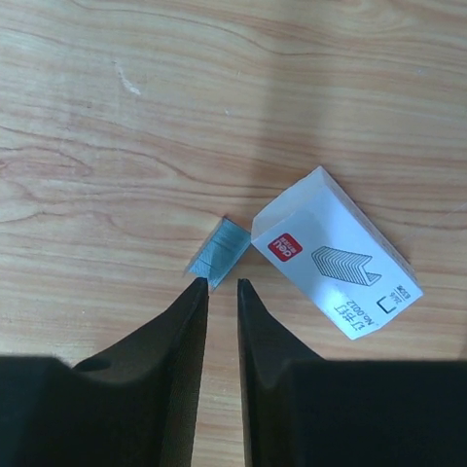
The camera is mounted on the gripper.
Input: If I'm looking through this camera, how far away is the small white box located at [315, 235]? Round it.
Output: 13 centimeters or so.
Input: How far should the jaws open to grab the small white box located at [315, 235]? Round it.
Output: Best guess: 3 centimeters.
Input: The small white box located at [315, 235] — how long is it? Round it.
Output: Estimated 6 centimeters.
